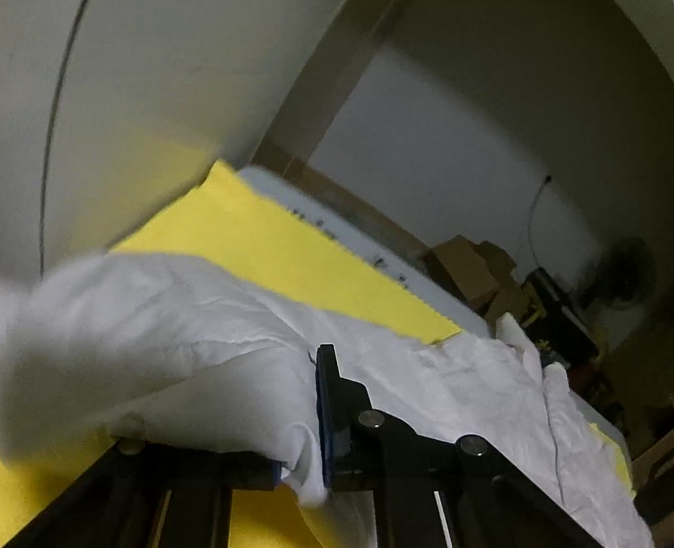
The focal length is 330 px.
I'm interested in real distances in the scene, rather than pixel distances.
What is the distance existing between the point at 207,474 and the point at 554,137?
6.387ft

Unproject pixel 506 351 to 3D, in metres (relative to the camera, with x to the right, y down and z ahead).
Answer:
(0.267, 0.120, 0.465)

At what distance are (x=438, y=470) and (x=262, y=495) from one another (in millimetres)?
174

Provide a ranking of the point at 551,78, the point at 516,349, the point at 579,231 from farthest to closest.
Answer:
the point at 579,231 > the point at 551,78 > the point at 516,349

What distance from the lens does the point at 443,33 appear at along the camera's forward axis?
1.262m

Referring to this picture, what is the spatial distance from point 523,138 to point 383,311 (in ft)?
5.132

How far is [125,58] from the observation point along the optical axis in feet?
0.510

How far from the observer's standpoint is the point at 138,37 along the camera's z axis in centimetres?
15.1

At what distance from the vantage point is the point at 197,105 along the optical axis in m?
0.299

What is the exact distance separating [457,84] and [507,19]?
1.615 feet

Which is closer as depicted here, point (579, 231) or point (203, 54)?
point (203, 54)

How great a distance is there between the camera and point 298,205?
537mm

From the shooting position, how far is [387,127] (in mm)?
1569

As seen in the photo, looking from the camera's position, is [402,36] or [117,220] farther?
[402,36]

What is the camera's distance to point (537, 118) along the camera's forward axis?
4.504 feet

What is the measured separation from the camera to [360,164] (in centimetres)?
169.1

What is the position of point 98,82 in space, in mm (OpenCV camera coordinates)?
(-151, -125, 148)

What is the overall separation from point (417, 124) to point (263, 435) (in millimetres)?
1711

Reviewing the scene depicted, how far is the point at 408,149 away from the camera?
1606mm

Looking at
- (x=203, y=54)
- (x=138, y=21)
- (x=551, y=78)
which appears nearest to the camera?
(x=138, y=21)

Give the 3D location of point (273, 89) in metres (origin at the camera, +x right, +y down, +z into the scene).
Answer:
(-0.103, -0.315, 0.500)

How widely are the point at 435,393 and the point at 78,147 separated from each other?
363 millimetres

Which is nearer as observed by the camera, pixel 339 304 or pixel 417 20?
pixel 339 304
